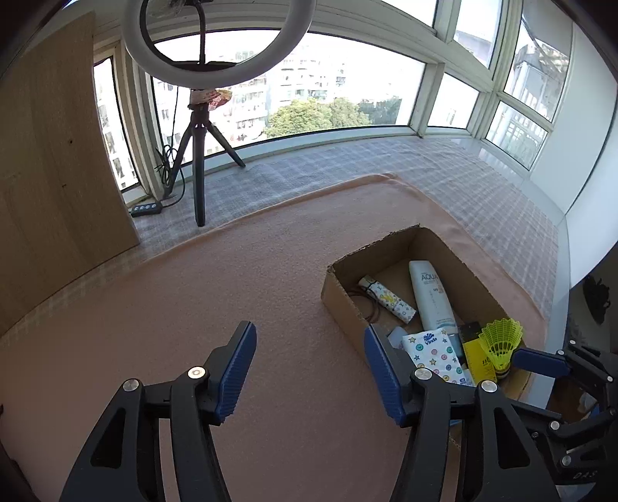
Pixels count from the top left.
Which is farther from the spot the photo was taken from, the spot at pixel (x=257, y=387) or the spot at pixel (x=428, y=208)?
Options: the spot at pixel (x=428, y=208) | the spot at pixel (x=257, y=387)
the spot at pixel (x=428, y=208)

Which is farther from the spot the photo was taken from, the spot at pixel (x=164, y=390) or the spot at pixel (x=489, y=277)?
Options: the spot at pixel (x=489, y=277) | the spot at pixel (x=164, y=390)
the spot at pixel (x=489, y=277)

Which is farther from the spot the photo was taken from, the spot at pixel (x=162, y=170) or the spot at pixel (x=227, y=438)?
Options: the spot at pixel (x=227, y=438) | the spot at pixel (x=162, y=170)
the spot at pixel (x=162, y=170)

Can you tell how far the spot at pixel (x=507, y=282) is from the camera?
Options: 13.4 inches | 8.0 inches
13.4 inches

How far off is the spot at pixel (x=489, y=277) from the spot at pixel (x=257, y=387)?
Options: 34.8 inches | 23.8 inches | 16.3 inches
16.3 inches

